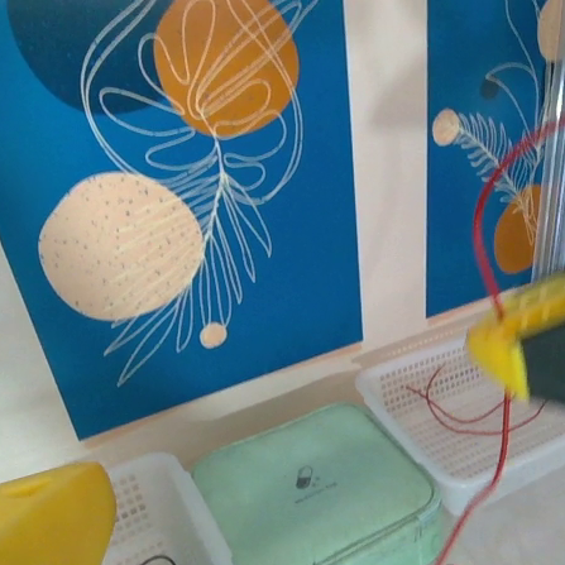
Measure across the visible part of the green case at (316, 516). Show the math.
Actual size ~ 22.9 cm
Endpoints: (232, 551), (425, 472)
Apparent size = sqrt((425 - 232)**2 + (551 - 472)**2) = 209 px
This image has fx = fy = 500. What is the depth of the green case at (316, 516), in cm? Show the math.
Depth = focal length * actual size / apparent size = 500 * 22.9 / 209 = 54.8 cm
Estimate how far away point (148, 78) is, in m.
0.513
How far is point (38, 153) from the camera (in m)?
0.488
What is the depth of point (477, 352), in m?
0.251
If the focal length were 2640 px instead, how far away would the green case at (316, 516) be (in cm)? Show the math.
Depth = focal length * actual size / apparent size = 2640 * 22.9 / 209 = 289.3 cm
